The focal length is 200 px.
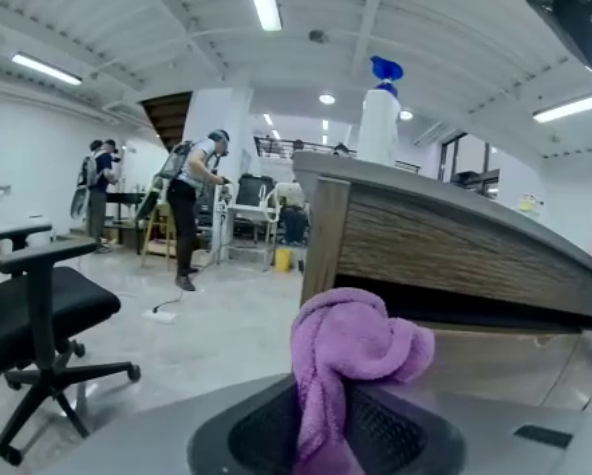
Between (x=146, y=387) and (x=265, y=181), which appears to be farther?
(x=265, y=181)

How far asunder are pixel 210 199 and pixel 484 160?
259.63 inches

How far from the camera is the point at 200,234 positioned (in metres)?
2.93

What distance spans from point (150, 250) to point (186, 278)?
1180mm

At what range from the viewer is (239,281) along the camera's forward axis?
203.7cm

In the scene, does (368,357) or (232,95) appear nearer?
(368,357)

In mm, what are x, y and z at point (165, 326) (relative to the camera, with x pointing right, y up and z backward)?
(-816, -509, -1062)

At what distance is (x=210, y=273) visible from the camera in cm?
217.9

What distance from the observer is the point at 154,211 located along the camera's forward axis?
7.435 ft

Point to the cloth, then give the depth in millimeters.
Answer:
[344,364], 75 millimeters

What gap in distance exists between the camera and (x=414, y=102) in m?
2.46

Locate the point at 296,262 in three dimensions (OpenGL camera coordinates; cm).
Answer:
(0.7, -35.0, -286.7)

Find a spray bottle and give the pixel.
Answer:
[379, 114]

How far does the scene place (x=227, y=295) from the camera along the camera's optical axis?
1640mm

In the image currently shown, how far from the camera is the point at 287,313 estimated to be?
1.46m

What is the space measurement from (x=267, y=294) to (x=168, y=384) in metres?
1.18

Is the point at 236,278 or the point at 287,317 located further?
the point at 236,278

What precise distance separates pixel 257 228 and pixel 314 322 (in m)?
2.81

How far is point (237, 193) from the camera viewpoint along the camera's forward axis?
302.9 centimetres
